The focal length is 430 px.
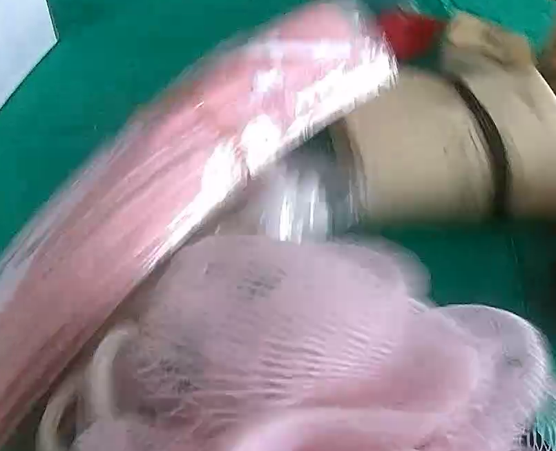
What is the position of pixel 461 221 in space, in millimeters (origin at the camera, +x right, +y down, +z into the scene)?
(69, -4, 153)

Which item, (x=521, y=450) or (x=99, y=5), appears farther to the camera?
(x=99, y=5)

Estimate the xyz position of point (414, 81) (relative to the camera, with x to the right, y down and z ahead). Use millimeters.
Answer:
(55, -64, 168)

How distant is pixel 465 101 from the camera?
0.156 meters

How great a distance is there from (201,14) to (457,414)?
30.4cm

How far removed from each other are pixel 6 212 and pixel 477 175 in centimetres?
19.8

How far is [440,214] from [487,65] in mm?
107

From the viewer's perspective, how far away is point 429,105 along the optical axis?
0.154 m

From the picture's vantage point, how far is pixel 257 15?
275mm

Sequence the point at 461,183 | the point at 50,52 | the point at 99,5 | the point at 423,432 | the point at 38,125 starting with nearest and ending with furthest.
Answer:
the point at 423,432, the point at 461,183, the point at 38,125, the point at 50,52, the point at 99,5

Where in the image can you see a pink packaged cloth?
(188, 183)

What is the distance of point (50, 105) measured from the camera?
0.221m

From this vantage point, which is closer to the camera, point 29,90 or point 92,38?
point 29,90

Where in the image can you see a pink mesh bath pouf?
(326,445)

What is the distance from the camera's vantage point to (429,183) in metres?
0.140

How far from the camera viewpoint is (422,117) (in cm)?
14.9

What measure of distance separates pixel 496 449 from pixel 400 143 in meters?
0.109

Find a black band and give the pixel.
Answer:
(494, 145)

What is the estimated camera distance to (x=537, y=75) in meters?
0.169

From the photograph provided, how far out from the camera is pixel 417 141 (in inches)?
5.63
